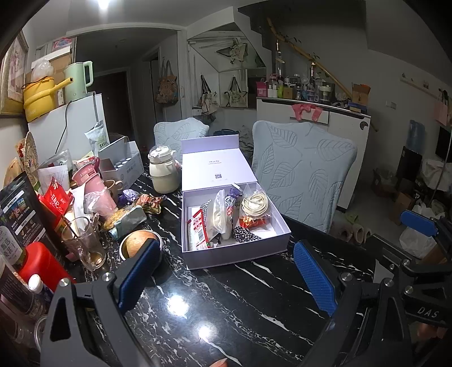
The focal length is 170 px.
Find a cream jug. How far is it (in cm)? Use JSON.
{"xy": [164, 172], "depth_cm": 52.9}
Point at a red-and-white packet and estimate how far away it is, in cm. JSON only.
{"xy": [198, 229], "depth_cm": 38.4}
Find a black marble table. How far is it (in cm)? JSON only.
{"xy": [254, 305], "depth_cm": 25.5}
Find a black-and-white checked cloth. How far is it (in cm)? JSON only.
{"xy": [244, 233], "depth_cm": 36.9}
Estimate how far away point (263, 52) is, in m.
1.445
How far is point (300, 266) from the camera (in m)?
0.100
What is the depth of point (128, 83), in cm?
277.2
